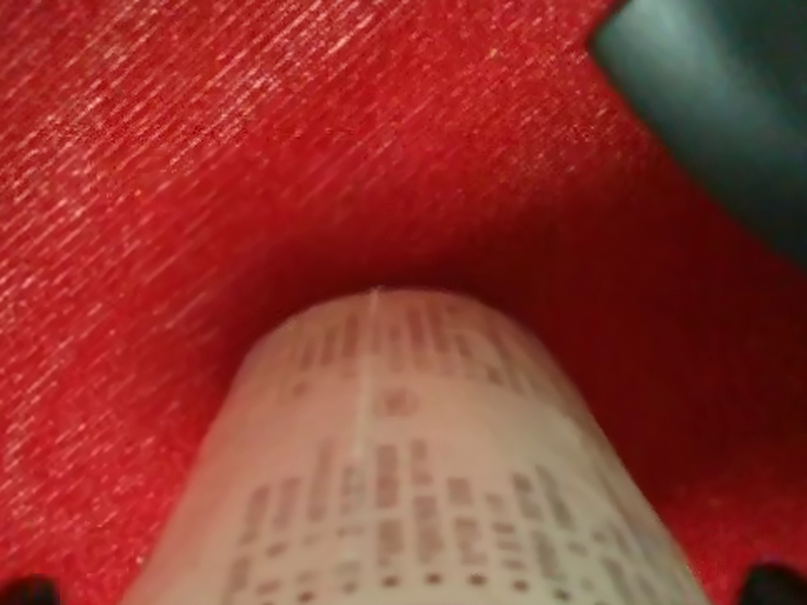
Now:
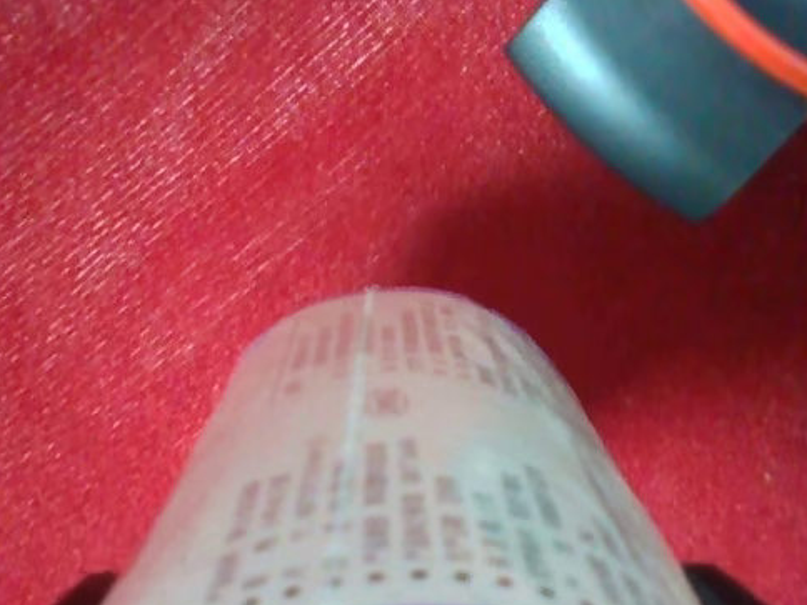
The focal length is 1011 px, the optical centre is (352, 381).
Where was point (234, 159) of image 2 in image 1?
[164, 185]
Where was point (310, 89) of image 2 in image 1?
[271, 84]
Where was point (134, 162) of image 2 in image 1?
[21, 192]
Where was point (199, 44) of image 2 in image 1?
[108, 21]
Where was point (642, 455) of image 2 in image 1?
[734, 571]
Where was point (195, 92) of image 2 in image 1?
[105, 91]
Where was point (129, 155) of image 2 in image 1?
[13, 183]
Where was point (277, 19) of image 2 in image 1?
out of view
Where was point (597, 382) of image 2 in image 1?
[676, 478]
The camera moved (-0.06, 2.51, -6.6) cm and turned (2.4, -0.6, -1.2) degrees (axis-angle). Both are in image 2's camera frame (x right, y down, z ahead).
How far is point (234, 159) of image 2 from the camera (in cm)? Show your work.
In image 1: (164, 185)
Lens distortion: small
With the camera's turn undone = (164, 185) rotated by (-2.4, 0.6, 1.2) degrees = (180, 225)
Disparity in y = 225 - 159 = 66 px
Pixels from centre = 225 - 381 = -156 px
Depth = (focal length * move down - pixels from centre * move ahead) / disparity = (1011 * 2.51 - (-156) * (-6.6)) / 66 = (2537.61 - 1029.6) / 66 = 1508.01 / 66 = 22.8 cm
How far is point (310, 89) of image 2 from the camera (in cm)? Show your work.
In image 1: (271, 84)
Lens distortion: small
With the camera's turn undone = (271, 84) rotated by (-2.4, 0.6, 1.2) degrees = (288, 128)
Disparity in y = 128 - 89 = 39 px
Pixels from centre = 128 - 381 = -253 px
Depth = (focal length * move down - pixels from centre * move ahead) / disparity = (1011 * 2.51 - (-253) * (-6.6)) / 39 = (2537.61 - 1669.8) / 39 = 867.81 / 39 = 22.3 cm
